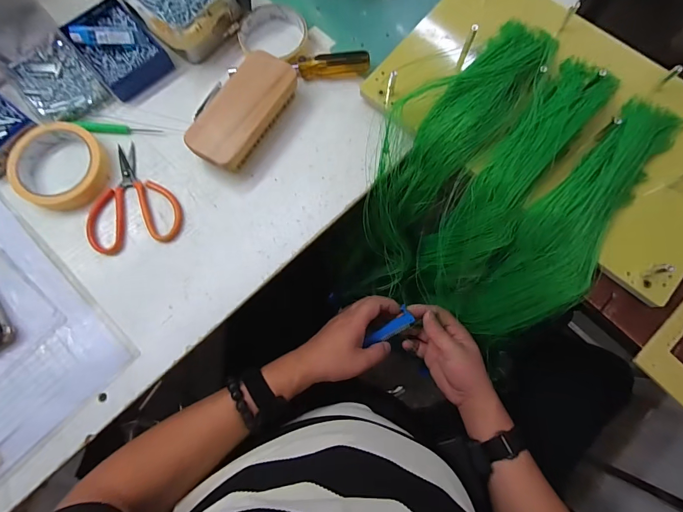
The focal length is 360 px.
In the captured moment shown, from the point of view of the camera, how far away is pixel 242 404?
1.248 ft

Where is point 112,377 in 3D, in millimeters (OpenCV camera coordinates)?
(-236, 125, 367)

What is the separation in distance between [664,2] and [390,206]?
1652 mm

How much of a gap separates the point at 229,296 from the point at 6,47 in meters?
0.41

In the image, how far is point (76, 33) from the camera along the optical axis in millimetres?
421

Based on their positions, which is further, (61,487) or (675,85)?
(675,85)

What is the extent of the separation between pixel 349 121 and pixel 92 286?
342 mm

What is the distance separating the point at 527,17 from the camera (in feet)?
1.41

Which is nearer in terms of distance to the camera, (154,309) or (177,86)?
(154,309)

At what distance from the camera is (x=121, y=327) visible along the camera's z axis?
376 mm

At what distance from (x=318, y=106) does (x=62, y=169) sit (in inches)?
12.30

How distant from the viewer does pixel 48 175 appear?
414 mm

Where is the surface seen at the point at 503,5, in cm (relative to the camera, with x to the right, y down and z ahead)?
(19.9, -30.8, 43.7)

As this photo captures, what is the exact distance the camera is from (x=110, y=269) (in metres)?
0.39

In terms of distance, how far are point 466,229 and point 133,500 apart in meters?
0.42

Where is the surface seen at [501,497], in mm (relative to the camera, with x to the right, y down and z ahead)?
(174, 264, 387)

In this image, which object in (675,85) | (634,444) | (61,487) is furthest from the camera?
(634,444)

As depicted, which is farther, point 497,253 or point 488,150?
point 497,253

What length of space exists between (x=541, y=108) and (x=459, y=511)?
40.5cm

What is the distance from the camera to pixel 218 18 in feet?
1.35

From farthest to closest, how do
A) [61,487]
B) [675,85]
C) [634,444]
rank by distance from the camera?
1. [634,444]
2. [675,85]
3. [61,487]

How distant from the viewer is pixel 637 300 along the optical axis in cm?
36.7

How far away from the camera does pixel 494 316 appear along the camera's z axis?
0.44 meters
